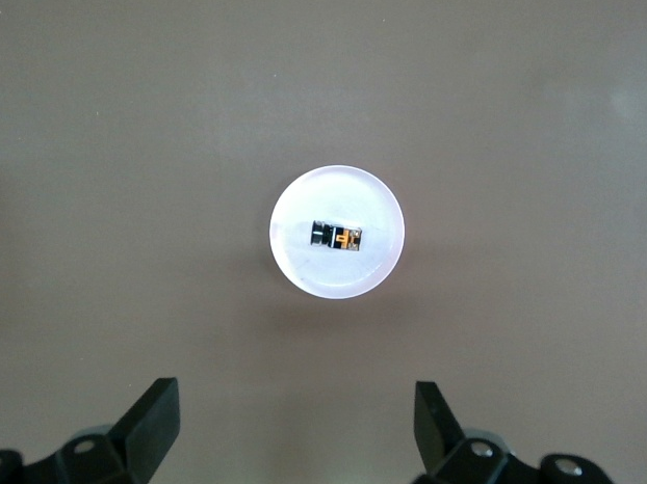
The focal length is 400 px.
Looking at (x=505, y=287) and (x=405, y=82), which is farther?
(x=505, y=287)

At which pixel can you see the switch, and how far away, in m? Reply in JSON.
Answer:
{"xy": [337, 236], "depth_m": 0.535}

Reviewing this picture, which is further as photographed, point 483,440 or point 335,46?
point 335,46

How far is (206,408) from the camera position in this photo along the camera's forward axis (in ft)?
1.981

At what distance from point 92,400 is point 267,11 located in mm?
606

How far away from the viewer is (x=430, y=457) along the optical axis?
0.414 feet

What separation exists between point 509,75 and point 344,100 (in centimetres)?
22.7

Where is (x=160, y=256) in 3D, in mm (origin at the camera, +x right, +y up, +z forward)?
(-229, -20, 567)

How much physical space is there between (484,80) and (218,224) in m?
0.414

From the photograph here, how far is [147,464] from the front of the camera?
0.124 m

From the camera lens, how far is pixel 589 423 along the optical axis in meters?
0.628

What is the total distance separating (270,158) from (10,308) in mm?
429

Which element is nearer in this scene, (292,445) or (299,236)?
(299,236)

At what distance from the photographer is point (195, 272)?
0.572 m

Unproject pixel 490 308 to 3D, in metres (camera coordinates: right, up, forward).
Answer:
(0.248, -0.100, 0.594)

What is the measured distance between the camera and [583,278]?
1.941 feet

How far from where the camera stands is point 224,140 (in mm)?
546

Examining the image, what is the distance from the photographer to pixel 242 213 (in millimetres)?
562
